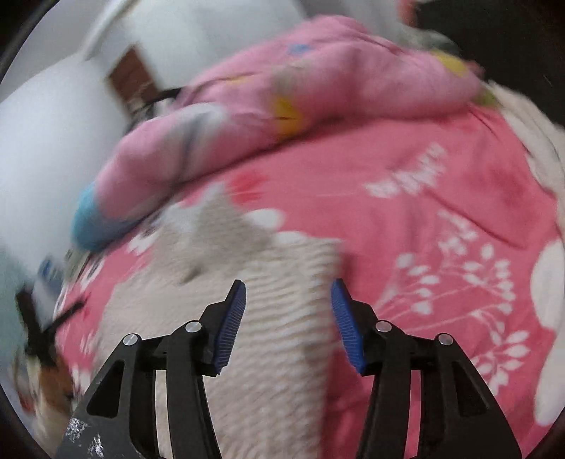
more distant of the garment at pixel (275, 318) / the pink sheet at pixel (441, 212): The pink sheet
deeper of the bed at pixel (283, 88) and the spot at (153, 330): The bed at pixel (283, 88)
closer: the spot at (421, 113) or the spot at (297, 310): The spot at (297, 310)
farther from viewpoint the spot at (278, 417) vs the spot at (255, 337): The spot at (255, 337)
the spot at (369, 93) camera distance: 0.38 m
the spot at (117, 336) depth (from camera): 0.24 m
